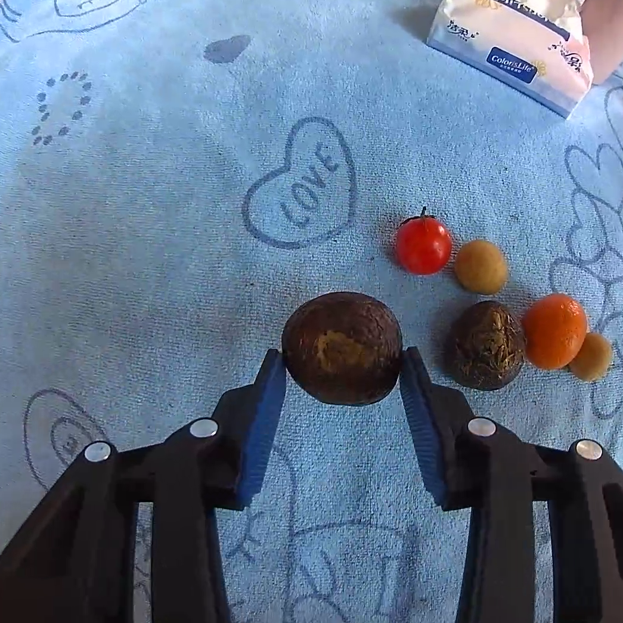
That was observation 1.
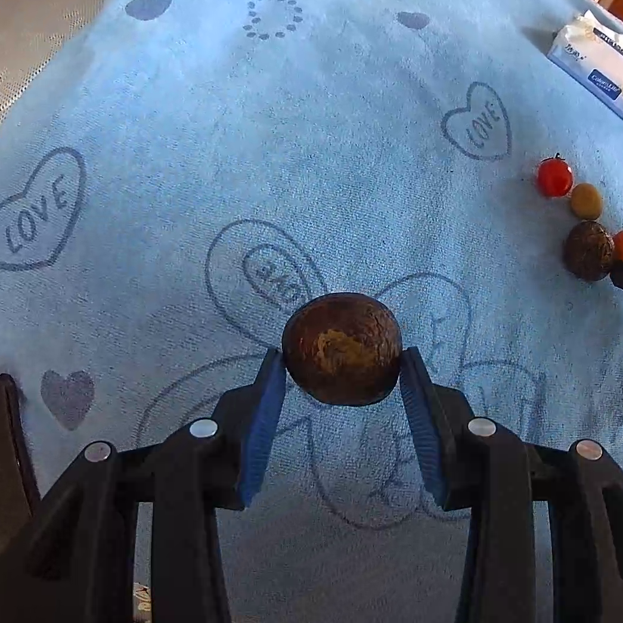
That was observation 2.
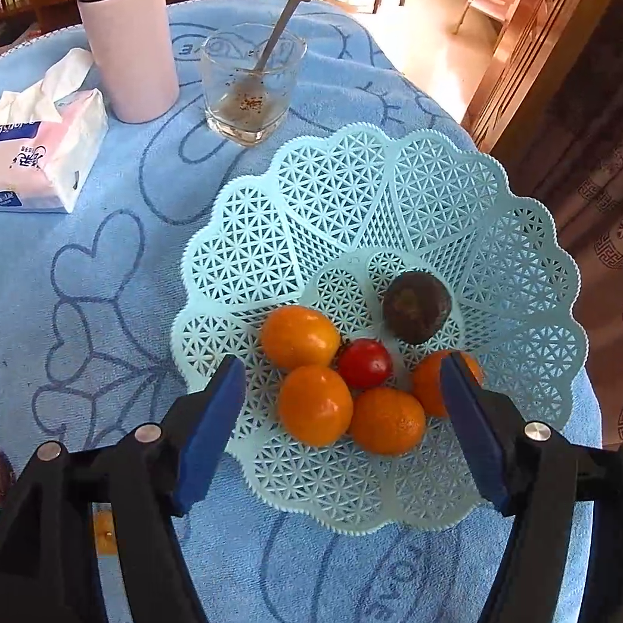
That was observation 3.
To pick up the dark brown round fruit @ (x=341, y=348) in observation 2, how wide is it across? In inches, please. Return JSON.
{"answer_in": 1.5}
